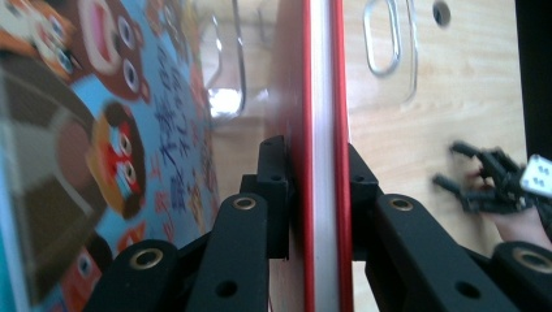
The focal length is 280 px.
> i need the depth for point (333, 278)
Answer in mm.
About 72 mm.
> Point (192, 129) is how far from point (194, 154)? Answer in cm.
About 2.1 cm.
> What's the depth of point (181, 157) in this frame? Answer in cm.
About 18.8 cm.
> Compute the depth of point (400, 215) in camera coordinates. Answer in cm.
About 7.1 cm.
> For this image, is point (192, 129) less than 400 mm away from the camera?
Yes.
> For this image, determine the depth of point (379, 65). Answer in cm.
About 43.6 cm.
